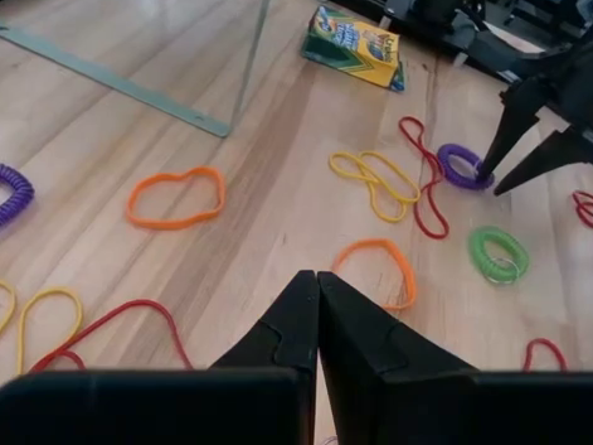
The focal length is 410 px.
the yellow-and-green cardboard crayon box at pixel (353, 42) distance from viewpoint	42.7 centimeters
length estimate for the yellow-and-green cardboard crayon box at pixel (353, 42)	10.1 centimeters
